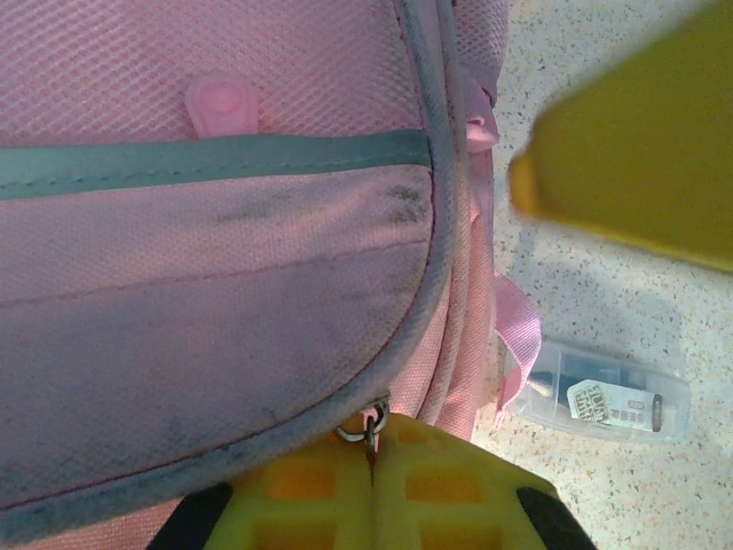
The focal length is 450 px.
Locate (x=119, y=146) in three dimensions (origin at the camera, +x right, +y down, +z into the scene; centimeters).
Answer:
(-4.2, -2.2, 7.4)

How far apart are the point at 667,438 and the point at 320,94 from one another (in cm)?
29.5

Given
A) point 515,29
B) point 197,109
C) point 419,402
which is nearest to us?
point 197,109

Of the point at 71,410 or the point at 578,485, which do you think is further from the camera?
the point at 578,485

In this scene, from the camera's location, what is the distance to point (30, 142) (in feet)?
0.23

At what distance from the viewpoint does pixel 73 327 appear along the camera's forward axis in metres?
0.07

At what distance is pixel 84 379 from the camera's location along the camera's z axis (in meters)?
0.06

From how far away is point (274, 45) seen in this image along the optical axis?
8.4 centimetres

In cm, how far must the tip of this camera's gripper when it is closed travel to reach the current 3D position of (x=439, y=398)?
2.7

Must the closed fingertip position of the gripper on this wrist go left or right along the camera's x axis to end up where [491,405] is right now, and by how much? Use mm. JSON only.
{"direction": "right", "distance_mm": 67}

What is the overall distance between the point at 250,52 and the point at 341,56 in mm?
18

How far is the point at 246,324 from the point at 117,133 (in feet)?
0.13

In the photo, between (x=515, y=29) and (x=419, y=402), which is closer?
(x=419, y=402)

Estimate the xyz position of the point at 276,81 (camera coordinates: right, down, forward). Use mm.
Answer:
(-17, -36, 83)

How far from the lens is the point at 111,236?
0.07 m

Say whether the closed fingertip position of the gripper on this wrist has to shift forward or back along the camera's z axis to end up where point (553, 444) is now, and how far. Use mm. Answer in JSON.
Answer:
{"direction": "forward", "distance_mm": 159}

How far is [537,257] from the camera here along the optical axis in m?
0.27

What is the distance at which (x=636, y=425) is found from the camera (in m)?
0.25

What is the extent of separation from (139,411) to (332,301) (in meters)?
0.03

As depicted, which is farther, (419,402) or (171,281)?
(419,402)

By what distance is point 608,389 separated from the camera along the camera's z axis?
249 millimetres

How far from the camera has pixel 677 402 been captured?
0.27 m

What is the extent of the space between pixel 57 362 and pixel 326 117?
60 millimetres

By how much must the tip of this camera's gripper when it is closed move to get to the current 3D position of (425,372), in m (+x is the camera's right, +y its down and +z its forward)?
(0.013, -0.010, 0.015)

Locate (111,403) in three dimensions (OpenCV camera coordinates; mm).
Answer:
(-35, 18, 61)

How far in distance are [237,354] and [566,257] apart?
0.25 metres

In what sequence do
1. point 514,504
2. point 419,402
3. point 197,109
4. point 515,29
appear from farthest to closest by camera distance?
1. point 515,29
2. point 419,402
3. point 197,109
4. point 514,504
